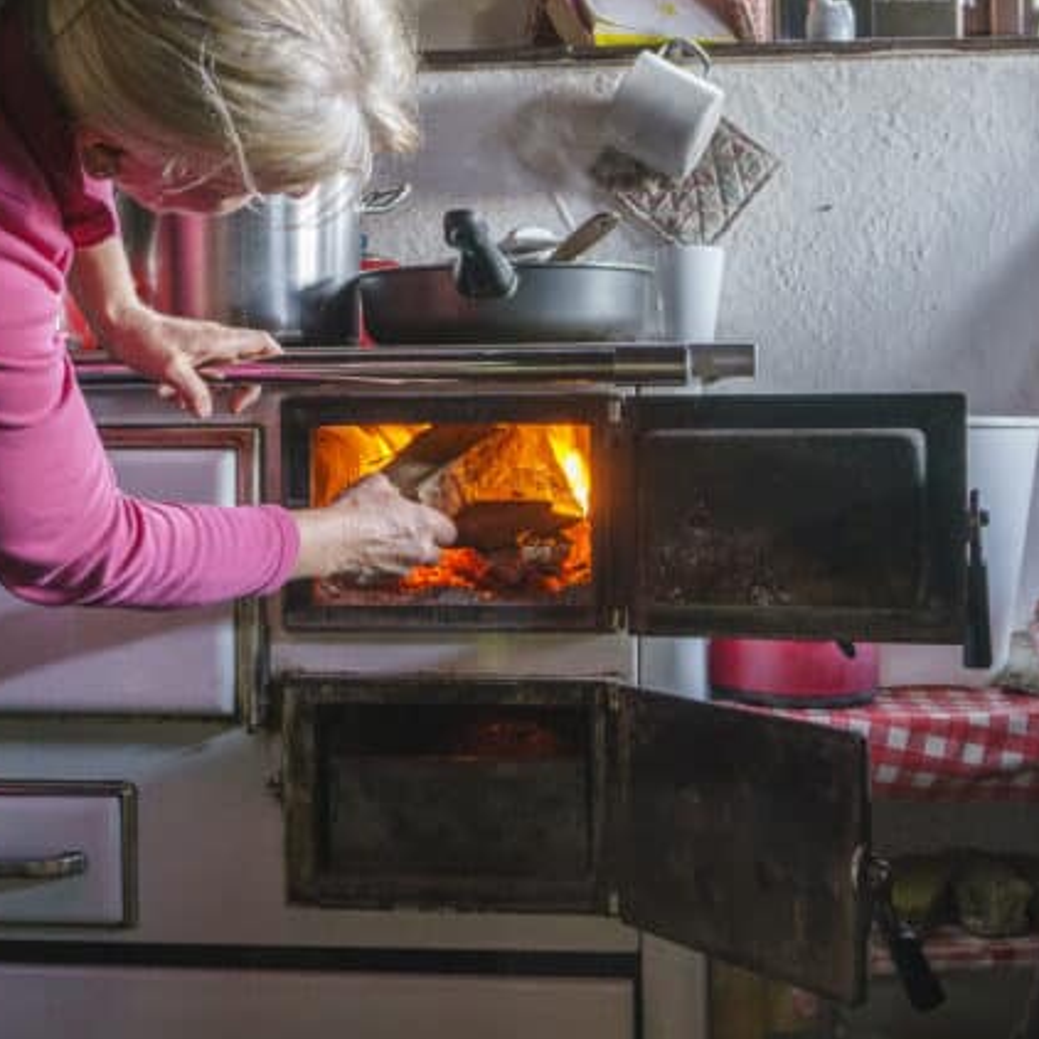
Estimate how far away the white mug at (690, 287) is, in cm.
249.4
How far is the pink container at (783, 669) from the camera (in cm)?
222.7
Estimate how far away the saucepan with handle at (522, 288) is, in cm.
198.3
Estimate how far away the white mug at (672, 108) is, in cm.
259.6
